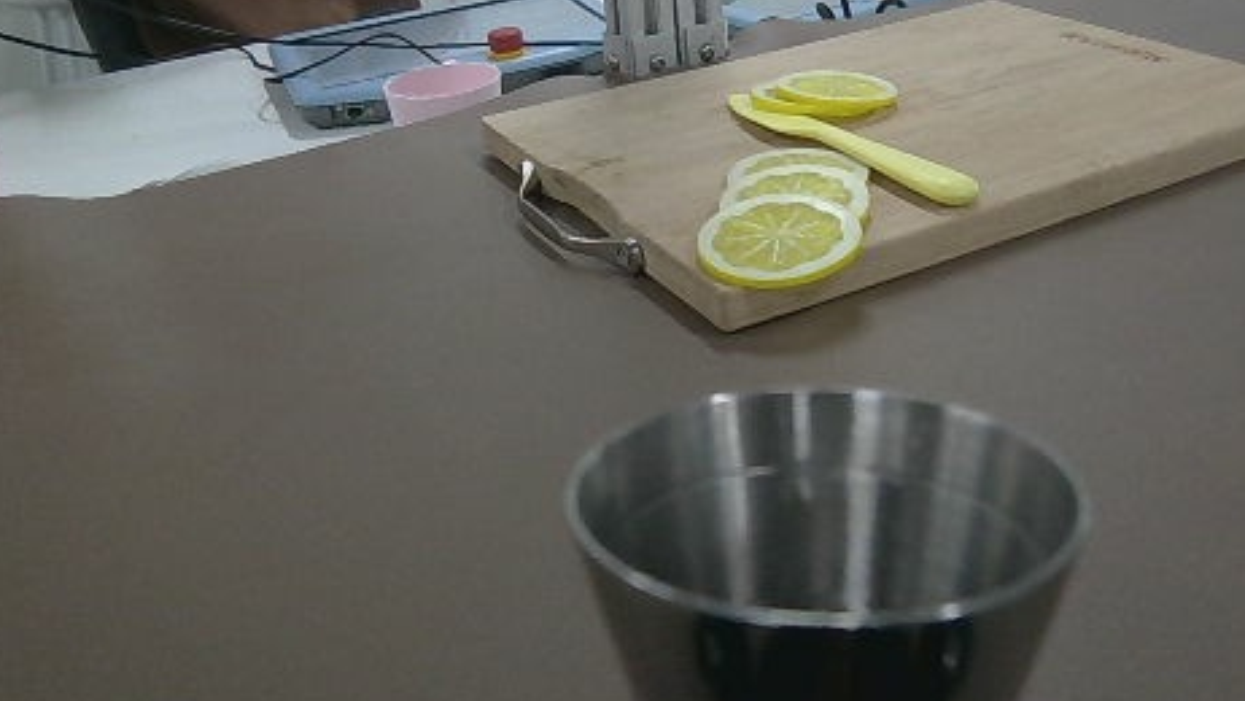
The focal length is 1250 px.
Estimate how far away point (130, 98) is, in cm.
113.3
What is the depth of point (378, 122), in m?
1.019
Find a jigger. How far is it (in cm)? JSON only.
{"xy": [831, 564], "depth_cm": 14.1}
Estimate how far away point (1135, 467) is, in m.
0.349
